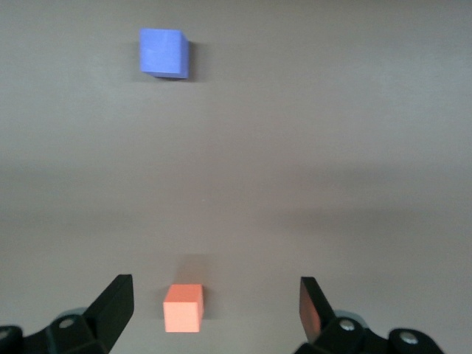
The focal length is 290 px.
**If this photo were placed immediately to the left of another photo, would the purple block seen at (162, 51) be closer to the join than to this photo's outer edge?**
No

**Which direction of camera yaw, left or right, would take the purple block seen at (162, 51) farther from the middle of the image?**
Right

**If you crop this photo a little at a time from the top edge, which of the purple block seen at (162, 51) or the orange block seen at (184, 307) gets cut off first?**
The purple block

